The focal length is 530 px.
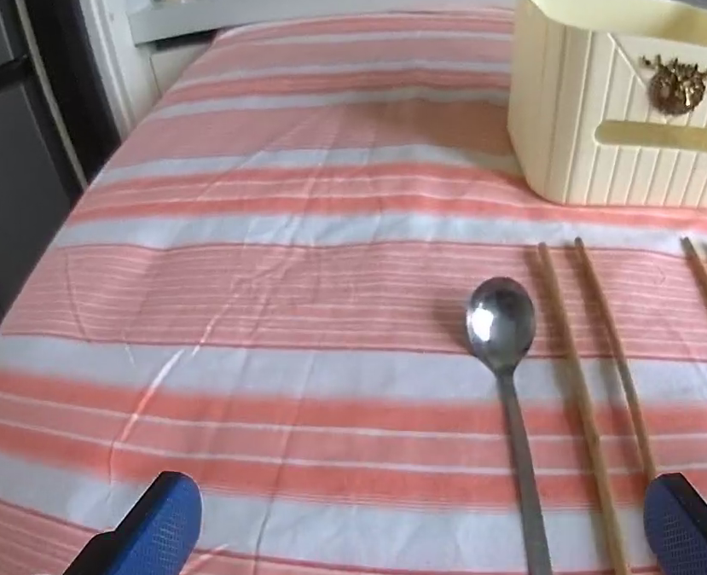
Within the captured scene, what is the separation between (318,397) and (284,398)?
17mm

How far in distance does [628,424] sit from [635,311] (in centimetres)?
7.3

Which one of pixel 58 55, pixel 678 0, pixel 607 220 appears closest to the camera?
pixel 607 220

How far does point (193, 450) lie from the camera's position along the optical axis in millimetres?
232

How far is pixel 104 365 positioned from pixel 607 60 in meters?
0.334

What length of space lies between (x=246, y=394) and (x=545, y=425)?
0.143 meters

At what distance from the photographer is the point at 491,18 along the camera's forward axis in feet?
2.056

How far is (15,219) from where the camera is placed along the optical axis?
91.8cm

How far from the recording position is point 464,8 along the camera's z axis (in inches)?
25.23

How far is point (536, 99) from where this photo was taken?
0.308 m

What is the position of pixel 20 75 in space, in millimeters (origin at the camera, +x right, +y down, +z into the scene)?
(-561, -356, 697)

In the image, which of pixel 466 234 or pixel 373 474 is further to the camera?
pixel 466 234

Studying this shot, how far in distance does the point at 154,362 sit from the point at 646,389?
25.6cm

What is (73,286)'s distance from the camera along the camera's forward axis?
0.326 m

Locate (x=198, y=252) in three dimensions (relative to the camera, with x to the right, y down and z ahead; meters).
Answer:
(-0.102, -0.024, 0.334)

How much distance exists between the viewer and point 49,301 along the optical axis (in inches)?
12.57

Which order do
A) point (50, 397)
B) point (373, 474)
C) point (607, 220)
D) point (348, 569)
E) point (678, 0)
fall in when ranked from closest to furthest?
point (348, 569) → point (373, 474) → point (50, 397) → point (607, 220) → point (678, 0)

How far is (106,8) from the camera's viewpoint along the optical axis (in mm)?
629

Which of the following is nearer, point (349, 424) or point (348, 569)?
point (348, 569)

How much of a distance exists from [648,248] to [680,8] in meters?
0.220

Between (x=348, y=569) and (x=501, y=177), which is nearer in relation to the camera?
(x=348, y=569)

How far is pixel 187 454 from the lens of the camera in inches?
9.09

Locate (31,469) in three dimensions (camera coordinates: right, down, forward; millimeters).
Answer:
(-174, 91, 229)
